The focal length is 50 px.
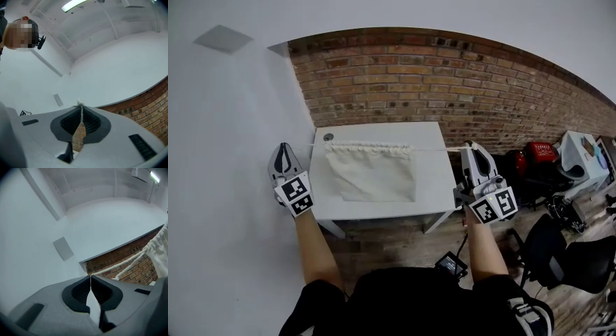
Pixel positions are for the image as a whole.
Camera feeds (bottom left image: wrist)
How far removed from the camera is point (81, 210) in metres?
0.98

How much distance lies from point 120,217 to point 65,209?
1.44 m

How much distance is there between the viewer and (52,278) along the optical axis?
33.1 cm

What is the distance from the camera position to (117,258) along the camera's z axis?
56.5cm

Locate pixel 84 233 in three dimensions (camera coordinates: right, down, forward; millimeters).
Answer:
(-1, -266, 672)

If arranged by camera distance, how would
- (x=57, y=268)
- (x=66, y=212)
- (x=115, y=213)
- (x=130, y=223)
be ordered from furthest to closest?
1. (x=66, y=212)
2. (x=115, y=213)
3. (x=130, y=223)
4. (x=57, y=268)

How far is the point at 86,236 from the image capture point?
2.107 ft

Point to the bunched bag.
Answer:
[164, 249]

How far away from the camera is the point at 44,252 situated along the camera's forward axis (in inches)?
14.37

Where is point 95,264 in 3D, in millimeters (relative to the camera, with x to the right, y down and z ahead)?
(149, 170, 638)

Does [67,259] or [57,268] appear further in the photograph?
[67,259]

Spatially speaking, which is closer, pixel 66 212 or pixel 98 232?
pixel 98 232

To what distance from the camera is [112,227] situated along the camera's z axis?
570 millimetres

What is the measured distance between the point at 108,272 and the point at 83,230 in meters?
0.67

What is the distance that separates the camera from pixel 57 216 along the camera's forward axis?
26.55 inches

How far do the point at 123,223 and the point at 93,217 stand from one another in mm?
505

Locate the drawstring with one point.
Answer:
(122, 262)

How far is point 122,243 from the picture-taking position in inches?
18.34

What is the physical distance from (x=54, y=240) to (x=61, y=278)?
0.39m
